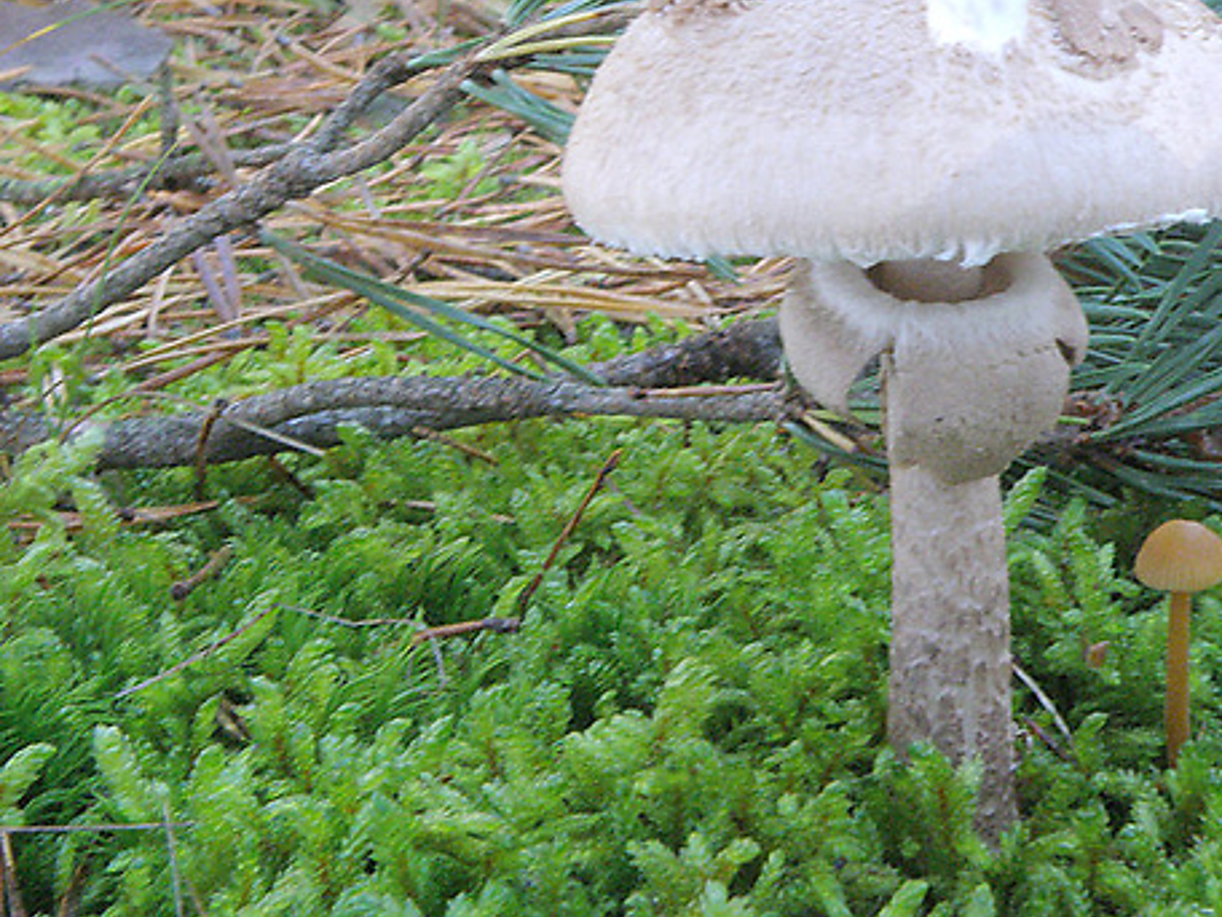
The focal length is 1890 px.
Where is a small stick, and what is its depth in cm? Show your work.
Position in the image: (534, 583)
Opposite edges: (427, 642), (620, 449)
Apparent size = sqrt((620 - 427)^2 + (642 - 449)^2) = 273 px
True size: about 4.8 cm
Depth = focal length * true size / apparent size = 1890 * 4.8 / 273 = 33.2 cm
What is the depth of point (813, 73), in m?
0.239
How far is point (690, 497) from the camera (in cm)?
37.4
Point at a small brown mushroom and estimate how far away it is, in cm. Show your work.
Position in the image: (1180, 577)
Opposite edges: (1172, 765), (1183, 518)
Apparent size = sqrt((1183 - 1172)^2 + (765 - 518)^2) = 247 px
True size: about 3.7 cm
Depth = focal length * true size / apparent size = 1890 * 3.7 / 247 = 28.3 cm
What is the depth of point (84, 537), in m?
0.345
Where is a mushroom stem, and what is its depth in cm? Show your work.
Position in the image: (947, 470)
Opposite edges: (931, 266), (984, 835)
Apparent size = sqrt((984 - 931)^2 + (835 - 266)^2) = 571 px
True size: about 8.1 cm
Depth = focal length * true size / apparent size = 1890 * 8.1 / 571 = 26.8 cm
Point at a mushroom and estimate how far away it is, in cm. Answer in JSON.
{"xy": [925, 205], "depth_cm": 23.0}
